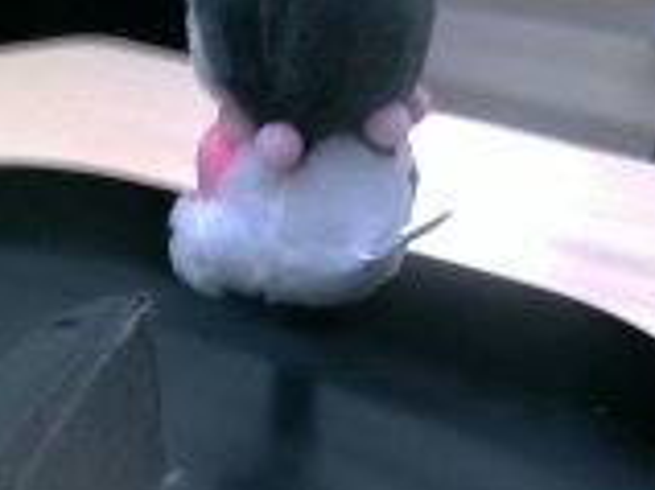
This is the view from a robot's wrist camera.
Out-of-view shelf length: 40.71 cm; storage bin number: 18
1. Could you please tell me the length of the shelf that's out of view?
40.71 cm
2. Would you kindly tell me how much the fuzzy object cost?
I'm sorry, but its price can't be told from a photo.
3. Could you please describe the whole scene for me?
A soft, fuzzy object with a dark grey upper part, a white lower part and small pink rounded bits is near the top middle of the photo. Below and around it is a dark, smooth surface with a curved edge, and a pale, brightly lit surface lies beyond. A dark angular piece pokes in at the lower left, and the picture is rather blurry.
4. The plush toy located at (311, 43) closer than 0.3 metres to the lens?
yes
